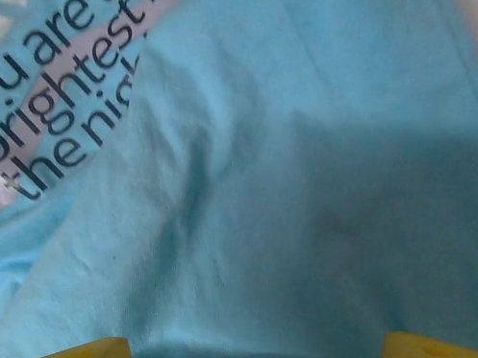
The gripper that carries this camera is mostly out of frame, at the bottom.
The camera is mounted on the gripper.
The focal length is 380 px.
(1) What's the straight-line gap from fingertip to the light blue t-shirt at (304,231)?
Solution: About 2.0 in straight-line.
